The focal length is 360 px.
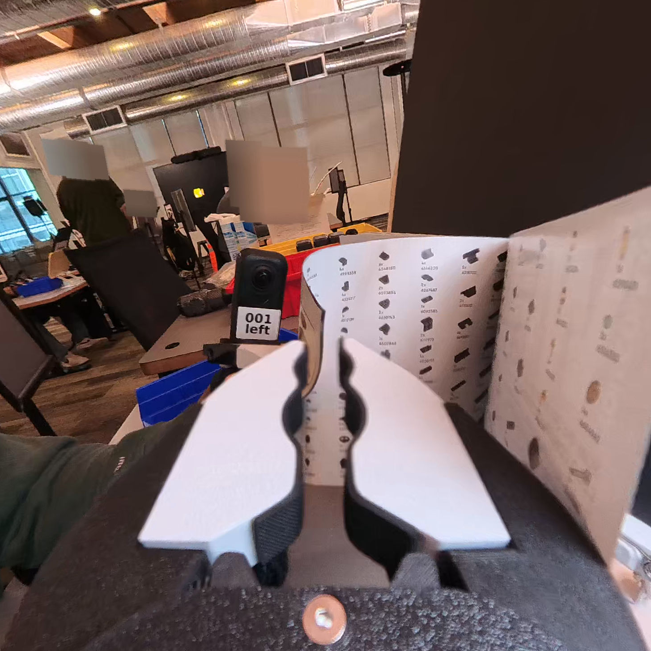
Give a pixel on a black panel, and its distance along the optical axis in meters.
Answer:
(569,77), 0.203 meters

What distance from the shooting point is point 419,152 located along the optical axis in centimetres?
30.9

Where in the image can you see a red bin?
(290, 304)

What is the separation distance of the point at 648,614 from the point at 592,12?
0.385 meters

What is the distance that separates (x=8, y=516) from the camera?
0.363 metres

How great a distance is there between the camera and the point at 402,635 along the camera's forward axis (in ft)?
0.141

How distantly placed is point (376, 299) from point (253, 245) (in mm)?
1583

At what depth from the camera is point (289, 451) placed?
0.078m

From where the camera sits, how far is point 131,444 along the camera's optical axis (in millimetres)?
414

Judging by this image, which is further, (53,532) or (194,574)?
(53,532)

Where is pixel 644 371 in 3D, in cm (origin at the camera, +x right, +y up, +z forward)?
(5.1, -0.8, 5.8)

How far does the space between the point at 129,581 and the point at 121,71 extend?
6.557 meters

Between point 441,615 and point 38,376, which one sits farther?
point 38,376

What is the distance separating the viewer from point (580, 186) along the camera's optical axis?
195mm

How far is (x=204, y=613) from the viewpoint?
0.148 feet

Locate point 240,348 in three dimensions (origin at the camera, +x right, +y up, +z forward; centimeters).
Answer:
(-5.5, -1.8, 23.0)

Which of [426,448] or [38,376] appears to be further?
[38,376]

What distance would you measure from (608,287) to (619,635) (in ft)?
0.195

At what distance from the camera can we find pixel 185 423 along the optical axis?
0.086m
